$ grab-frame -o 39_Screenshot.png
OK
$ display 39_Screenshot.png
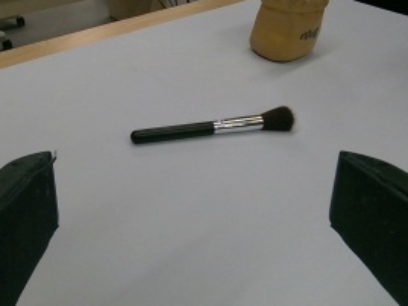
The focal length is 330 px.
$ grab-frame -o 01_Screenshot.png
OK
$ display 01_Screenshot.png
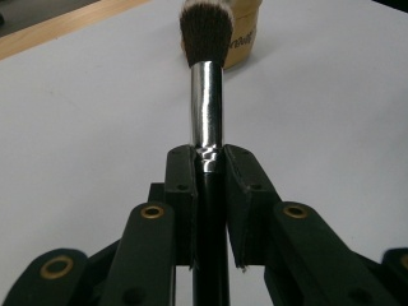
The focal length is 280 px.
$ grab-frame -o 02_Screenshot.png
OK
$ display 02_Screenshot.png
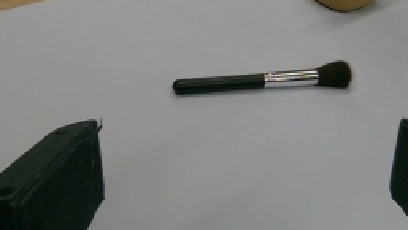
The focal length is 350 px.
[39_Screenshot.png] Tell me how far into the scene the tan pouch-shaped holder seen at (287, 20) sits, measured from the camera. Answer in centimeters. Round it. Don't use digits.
thirty-eight centimetres
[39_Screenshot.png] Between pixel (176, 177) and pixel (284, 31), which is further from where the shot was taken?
pixel (284, 31)
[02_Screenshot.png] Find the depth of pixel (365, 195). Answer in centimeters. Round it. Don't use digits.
twenty-two centimetres
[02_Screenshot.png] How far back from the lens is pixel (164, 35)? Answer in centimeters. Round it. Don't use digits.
thirty-four centimetres
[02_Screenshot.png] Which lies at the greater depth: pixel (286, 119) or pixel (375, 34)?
pixel (375, 34)
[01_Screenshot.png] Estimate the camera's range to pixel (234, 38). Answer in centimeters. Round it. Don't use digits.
twenty-eight centimetres
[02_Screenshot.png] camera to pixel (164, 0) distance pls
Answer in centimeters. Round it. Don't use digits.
thirty-nine centimetres
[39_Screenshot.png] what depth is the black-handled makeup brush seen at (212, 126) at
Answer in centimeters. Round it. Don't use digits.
thirty centimetres
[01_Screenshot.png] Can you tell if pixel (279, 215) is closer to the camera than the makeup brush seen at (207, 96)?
yep
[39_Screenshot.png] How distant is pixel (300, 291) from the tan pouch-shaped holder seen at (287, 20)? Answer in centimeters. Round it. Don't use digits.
thirty centimetres
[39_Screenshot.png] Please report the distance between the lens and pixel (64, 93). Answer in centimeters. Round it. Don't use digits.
thirty-three centimetres
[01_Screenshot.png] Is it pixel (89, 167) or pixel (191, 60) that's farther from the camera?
pixel (89, 167)
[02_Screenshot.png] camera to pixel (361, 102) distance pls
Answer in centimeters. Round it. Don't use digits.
twenty-eight centimetres
